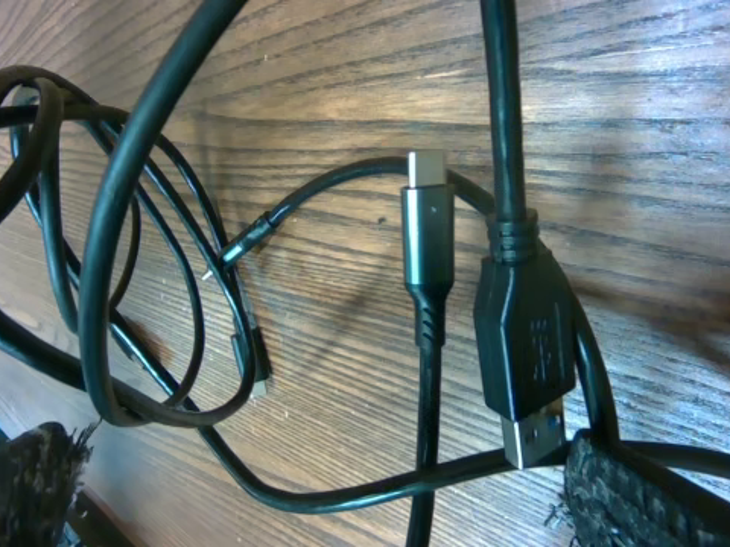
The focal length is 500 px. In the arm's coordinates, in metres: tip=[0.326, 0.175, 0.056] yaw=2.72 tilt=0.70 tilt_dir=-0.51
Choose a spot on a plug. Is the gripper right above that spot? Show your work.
Plug: at (523, 297)
Going straight down, the gripper lands at: (477, 327)
Error right in the picture ≈ 0.025 m
Error up in the picture ≈ 0.031 m
Picture right, in the arm's axes = (cos(yaw), sin(yaw)) = (cos(2.72), sin(2.72)) = (-0.912, 0.409)
Picture up, in the arm's axes = (-sin(yaw), cos(yaw)) = (-0.409, -0.912)
Move = error right × picture right + error up × picture up = 0.025 × (-0.912, 0.409) + 0.031 × (-0.409, -0.912) = (-0.035, -0.018) m
Target = tip + move = (0.326, 0.175) + (-0.035, -0.018) = (0.291, 0.157) m
Length of the move = √((-0.035)² + (-0.018)²) = 0.039 m
Lined up (within 0.02 m)? 0.039 ≥ 0.02, so no
